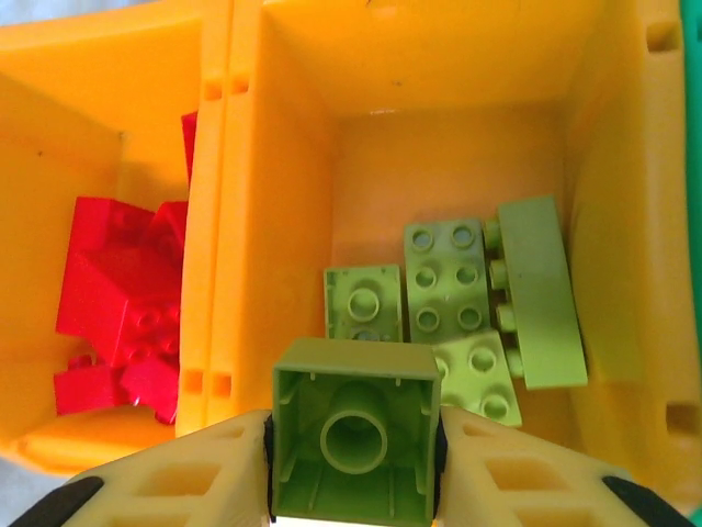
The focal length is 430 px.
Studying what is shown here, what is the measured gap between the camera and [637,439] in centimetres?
10.4

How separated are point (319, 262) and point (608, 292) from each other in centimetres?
10.6

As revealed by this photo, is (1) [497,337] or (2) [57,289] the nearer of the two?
(1) [497,337]

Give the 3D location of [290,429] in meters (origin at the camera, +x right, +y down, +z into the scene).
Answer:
(-0.012, 0.033, 0.088)

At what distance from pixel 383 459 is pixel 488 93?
0.147 metres

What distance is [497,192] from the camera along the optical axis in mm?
181

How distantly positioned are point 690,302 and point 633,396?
27mm

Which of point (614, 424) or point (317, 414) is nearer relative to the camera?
point (317, 414)

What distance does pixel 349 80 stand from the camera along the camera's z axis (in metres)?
0.169

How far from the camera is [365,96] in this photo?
0.180m

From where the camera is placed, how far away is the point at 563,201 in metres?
0.172

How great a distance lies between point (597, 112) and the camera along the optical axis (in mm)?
131

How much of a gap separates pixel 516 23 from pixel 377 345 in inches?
4.33

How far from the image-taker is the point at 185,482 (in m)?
0.069

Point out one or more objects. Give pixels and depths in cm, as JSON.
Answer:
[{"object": "light green brick", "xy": [357, 429], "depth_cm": 9.2}]

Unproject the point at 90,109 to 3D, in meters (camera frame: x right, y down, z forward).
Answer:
(-0.123, -0.075, 0.202)

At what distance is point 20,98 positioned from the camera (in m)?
0.178

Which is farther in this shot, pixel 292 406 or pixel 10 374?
pixel 10 374
